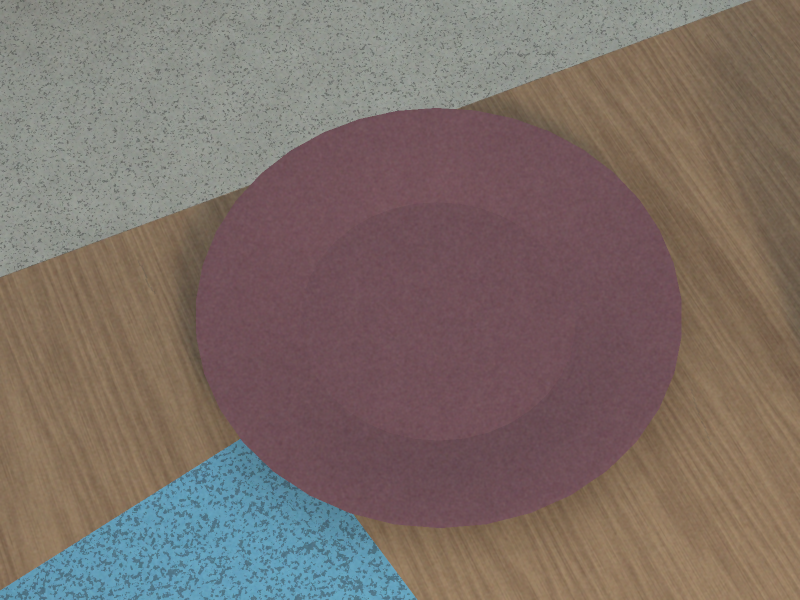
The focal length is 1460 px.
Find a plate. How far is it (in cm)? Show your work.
Pixel: (438, 317)
Endpoints: (196, 317), (681, 317)
Size in pixels = 681 − 196 = 485 px
Real size ≈ 25.7 cm
Depth = focal length × real size / size in pixels = 1460 × 25.7 / 485 = 77.4 cm
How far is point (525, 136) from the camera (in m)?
0.83
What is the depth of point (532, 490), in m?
0.72
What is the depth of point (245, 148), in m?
2.03
